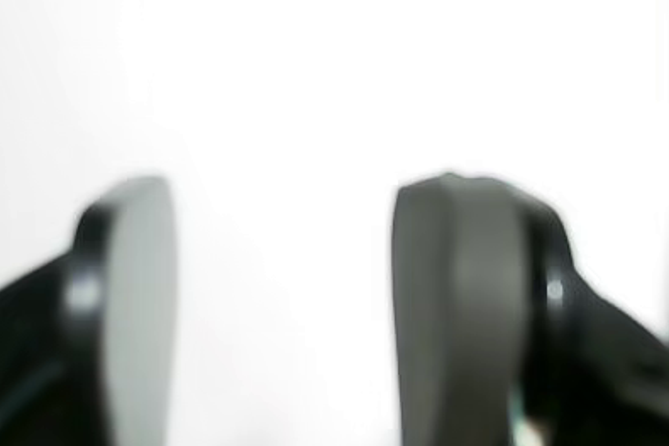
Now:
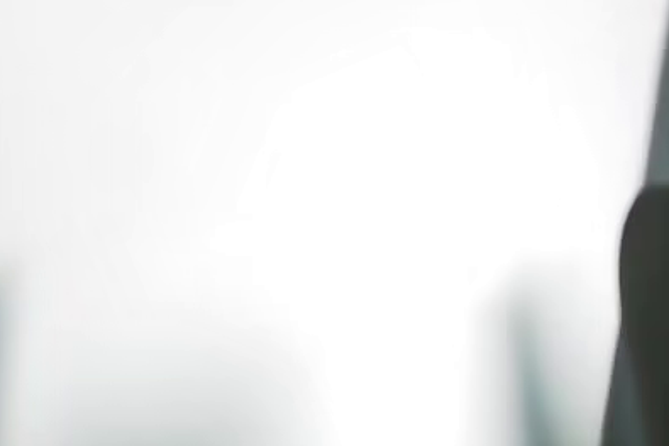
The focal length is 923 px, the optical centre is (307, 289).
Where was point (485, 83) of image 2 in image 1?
out of view
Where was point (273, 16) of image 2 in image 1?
out of view
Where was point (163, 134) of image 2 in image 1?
out of view
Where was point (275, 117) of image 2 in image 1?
out of view
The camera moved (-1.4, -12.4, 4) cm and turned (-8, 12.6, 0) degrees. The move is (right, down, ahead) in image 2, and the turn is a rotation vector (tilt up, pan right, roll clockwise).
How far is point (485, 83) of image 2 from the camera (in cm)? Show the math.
Match in image 1: out of view, so can't triangulate
Depth ≈ 18.6 cm
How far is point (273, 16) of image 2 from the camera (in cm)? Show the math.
Match in image 1: out of view, so can't triangulate
Depth ≈ 19.1 cm
